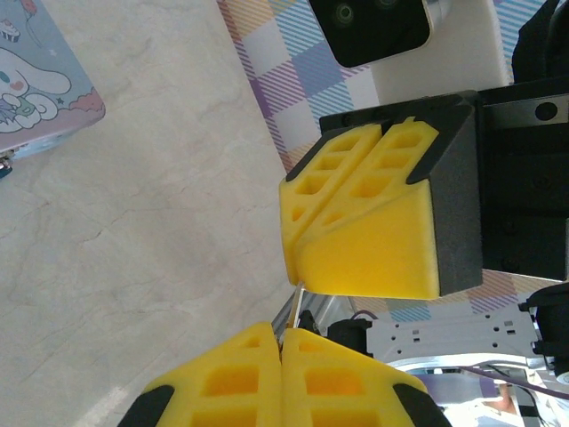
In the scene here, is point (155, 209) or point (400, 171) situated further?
point (155, 209)

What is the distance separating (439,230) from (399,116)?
0.167ft

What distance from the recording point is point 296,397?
6.0cm

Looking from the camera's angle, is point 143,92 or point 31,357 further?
point 143,92

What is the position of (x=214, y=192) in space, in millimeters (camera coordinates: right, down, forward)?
(-97, -33, 522)

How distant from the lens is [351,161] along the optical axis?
11.3cm

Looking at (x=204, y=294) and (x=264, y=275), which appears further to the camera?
(x=264, y=275)

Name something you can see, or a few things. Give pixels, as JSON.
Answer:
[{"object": "thin silvery key", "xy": [298, 307]}]

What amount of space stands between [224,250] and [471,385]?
2.223 feet

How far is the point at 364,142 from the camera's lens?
0.12 meters

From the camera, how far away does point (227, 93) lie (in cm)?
62.2

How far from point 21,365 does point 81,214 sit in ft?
0.45

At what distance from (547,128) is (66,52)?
0.34m

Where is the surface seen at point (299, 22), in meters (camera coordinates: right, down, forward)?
(0.040, -0.389, 0.703)

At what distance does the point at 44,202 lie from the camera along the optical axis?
0.31 metres

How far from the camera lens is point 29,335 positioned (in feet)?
0.91

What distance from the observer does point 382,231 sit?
89mm

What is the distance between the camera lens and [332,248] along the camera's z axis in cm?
9.0
